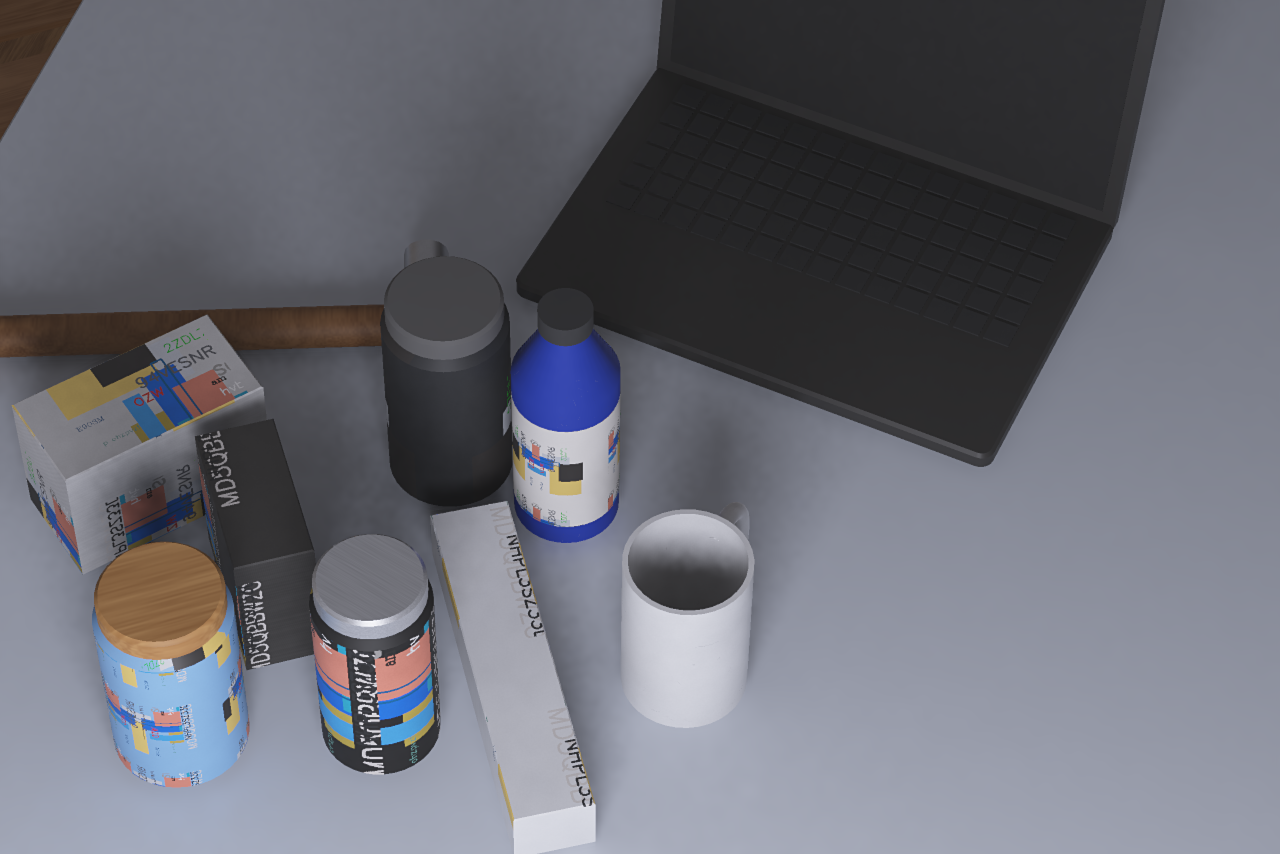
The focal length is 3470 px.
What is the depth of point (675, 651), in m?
1.83
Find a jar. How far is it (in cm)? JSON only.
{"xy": [375, 654], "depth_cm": 176.6}
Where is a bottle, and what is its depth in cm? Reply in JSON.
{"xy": [566, 423], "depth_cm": 187.5}
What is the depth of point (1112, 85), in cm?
203.3
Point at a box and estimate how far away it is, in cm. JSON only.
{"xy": [259, 540], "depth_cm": 183.9}
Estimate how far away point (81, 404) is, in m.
1.91
